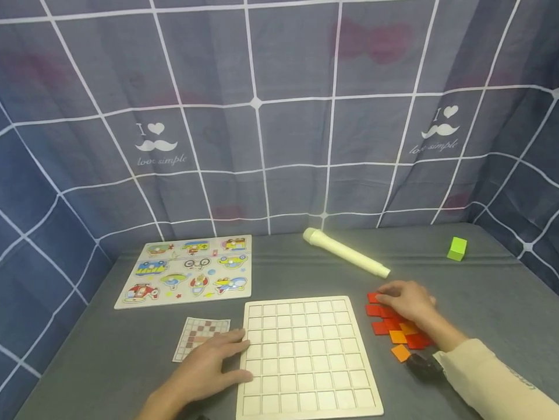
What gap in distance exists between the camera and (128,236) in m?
0.740

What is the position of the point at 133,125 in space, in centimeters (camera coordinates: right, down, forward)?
(-31.0, -19.9, 57.0)

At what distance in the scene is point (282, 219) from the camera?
2.478 ft

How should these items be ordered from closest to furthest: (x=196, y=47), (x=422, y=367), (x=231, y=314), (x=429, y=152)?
(x=422, y=367) < (x=196, y=47) < (x=231, y=314) < (x=429, y=152)

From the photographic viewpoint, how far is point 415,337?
1.632 feet

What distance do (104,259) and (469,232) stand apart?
98.5 cm

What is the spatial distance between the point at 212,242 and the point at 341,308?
0.390 m

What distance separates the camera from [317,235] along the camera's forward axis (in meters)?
0.708

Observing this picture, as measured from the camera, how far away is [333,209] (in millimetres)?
728

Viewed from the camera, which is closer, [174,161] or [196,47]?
[196,47]

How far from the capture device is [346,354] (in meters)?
0.476

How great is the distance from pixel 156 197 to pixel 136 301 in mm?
277

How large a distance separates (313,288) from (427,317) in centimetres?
23.2

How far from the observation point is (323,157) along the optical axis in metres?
0.622

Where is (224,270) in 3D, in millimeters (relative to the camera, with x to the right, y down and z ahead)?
(-136, 163, 658)

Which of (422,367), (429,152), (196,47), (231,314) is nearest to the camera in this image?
(422,367)

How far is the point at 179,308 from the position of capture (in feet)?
1.899

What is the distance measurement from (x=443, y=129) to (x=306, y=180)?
32.0cm

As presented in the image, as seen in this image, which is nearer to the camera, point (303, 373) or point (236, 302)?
point (303, 373)

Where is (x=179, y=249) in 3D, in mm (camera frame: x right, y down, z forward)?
(-270, 118, 725)

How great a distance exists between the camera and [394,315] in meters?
0.537

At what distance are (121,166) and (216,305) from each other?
403mm

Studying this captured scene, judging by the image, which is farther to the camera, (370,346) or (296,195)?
(296,195)
